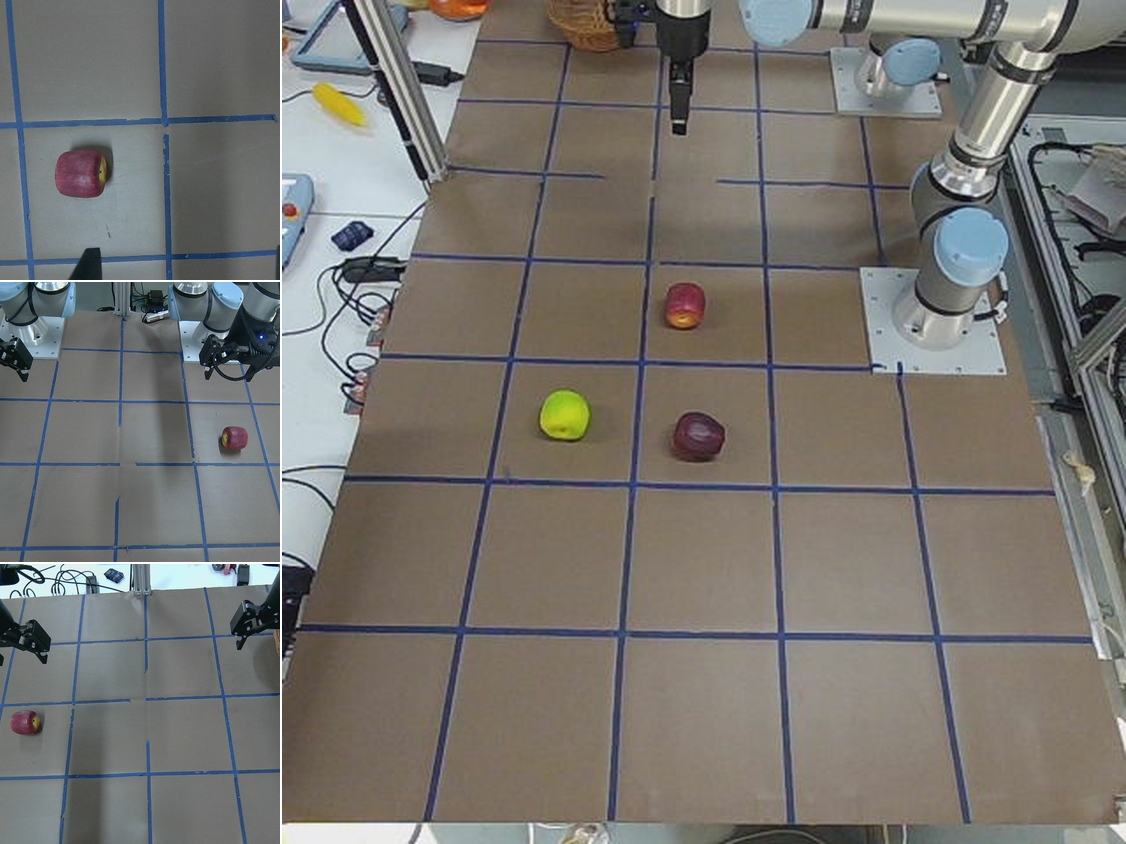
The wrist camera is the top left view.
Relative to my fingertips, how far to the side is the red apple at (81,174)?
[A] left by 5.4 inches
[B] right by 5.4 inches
[A]
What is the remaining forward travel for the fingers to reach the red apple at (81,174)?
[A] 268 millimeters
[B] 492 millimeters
[A]
